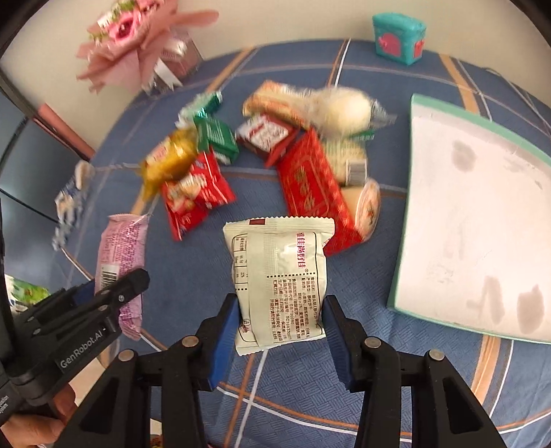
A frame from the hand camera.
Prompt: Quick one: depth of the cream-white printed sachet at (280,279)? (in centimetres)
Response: approx. 11 centimeters

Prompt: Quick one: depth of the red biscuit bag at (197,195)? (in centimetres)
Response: approx. 20 centimeters

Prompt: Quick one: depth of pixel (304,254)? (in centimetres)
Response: approx. 12 centimeters

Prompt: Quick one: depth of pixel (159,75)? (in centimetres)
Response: approx. 36 centimeters

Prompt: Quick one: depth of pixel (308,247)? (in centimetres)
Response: approx. 12 centimeters

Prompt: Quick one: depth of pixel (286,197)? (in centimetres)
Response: approx. 20 centimeters

